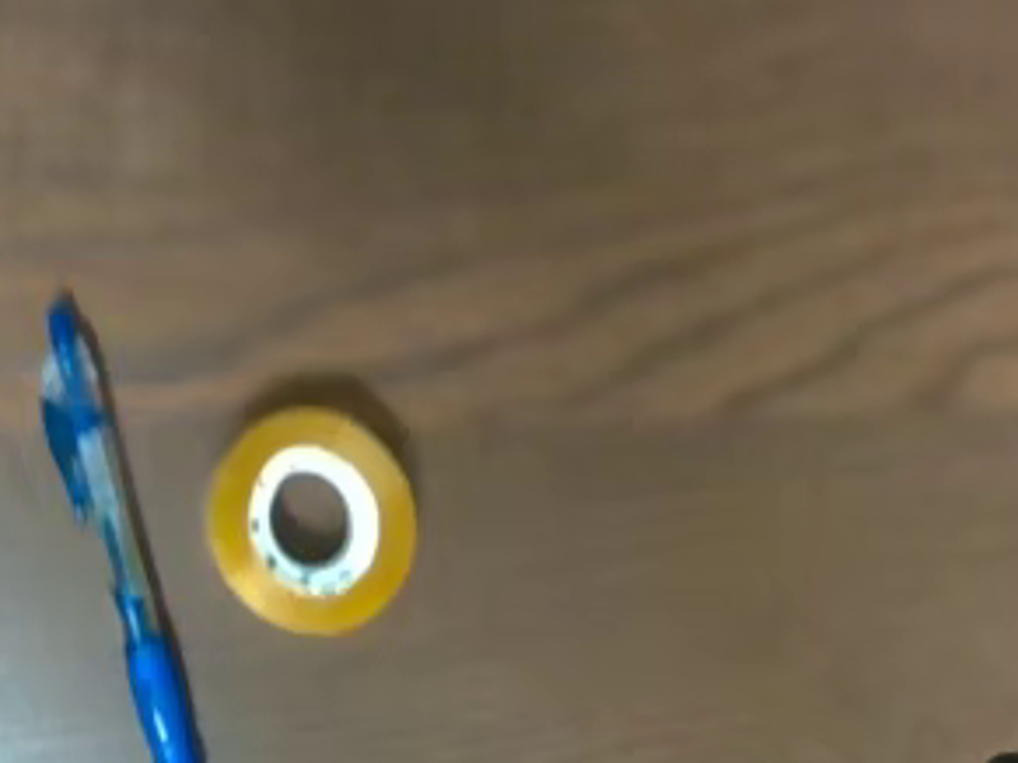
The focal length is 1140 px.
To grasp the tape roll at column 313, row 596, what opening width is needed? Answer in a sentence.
For the tape roll at column 313, row 596, the width is 0.057 metres.
